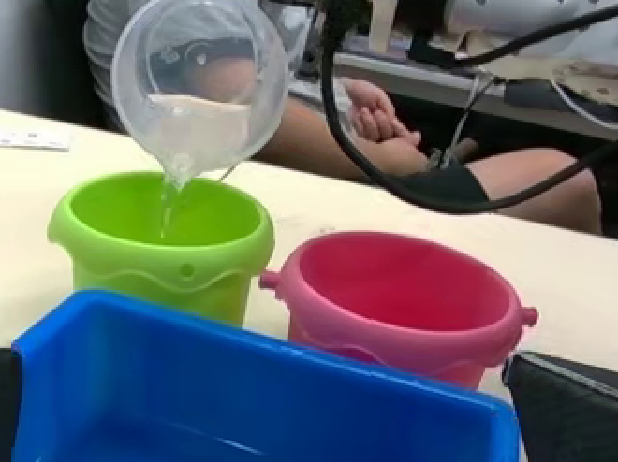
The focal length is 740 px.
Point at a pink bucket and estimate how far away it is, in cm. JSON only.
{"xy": [448, 309], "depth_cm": 39.3}
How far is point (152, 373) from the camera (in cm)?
33.4
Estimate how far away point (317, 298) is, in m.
0.332
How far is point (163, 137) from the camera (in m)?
0.395
